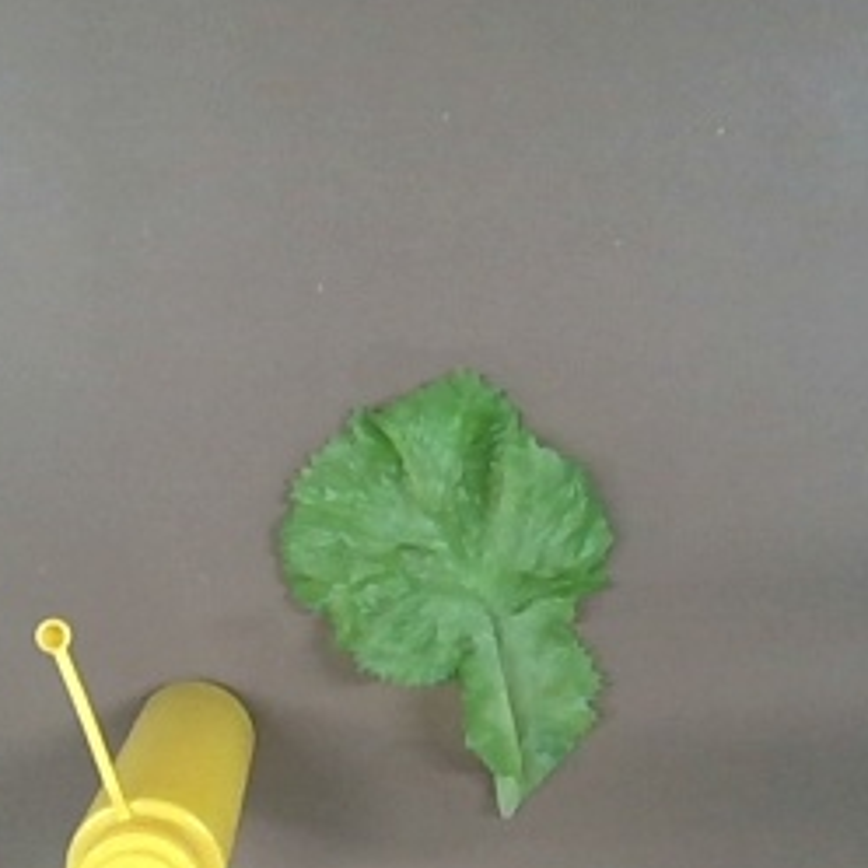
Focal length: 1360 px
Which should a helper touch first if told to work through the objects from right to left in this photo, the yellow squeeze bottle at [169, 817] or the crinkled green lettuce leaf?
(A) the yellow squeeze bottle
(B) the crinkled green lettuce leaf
(B) the crinkled green lettuce leaf
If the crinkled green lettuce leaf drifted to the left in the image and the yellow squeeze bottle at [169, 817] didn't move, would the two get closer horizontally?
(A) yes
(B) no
(A) yes
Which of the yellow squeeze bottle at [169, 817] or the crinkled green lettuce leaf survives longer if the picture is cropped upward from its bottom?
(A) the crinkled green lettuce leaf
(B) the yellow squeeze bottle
(A) the crinkled green lettuce leaf
